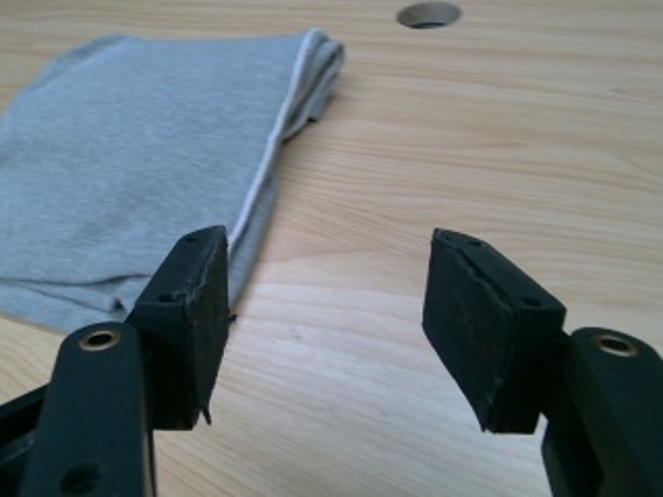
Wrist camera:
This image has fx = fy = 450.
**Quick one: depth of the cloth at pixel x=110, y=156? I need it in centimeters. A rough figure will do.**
Its depth is about 24 centimeters.

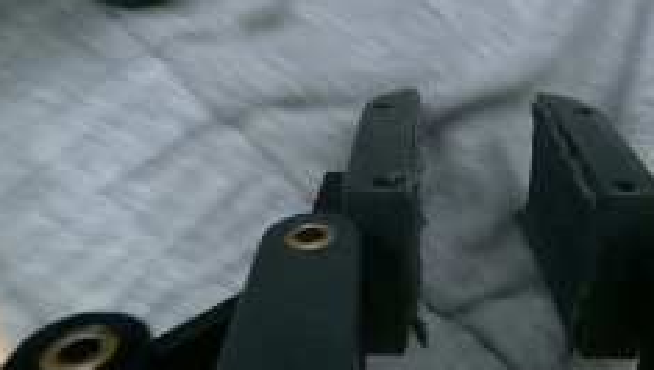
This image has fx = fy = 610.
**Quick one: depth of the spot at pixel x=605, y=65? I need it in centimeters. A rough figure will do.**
Its depth is about 13 centimeters.

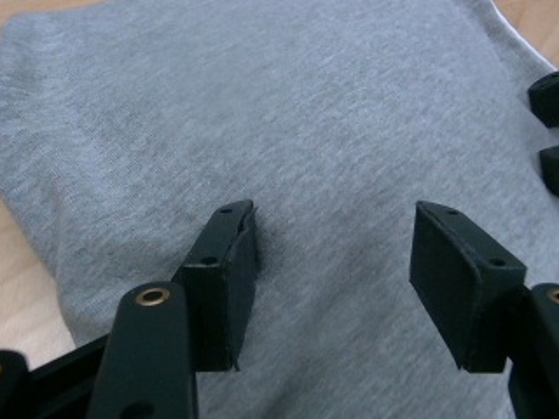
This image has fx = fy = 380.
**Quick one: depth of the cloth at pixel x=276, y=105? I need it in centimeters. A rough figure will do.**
Its depth is about 13 centimeters.

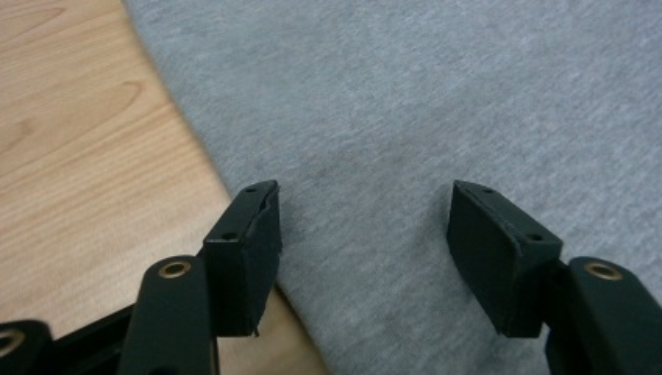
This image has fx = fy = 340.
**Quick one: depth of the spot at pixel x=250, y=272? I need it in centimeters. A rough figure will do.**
Its depth is about 7 centimeters.

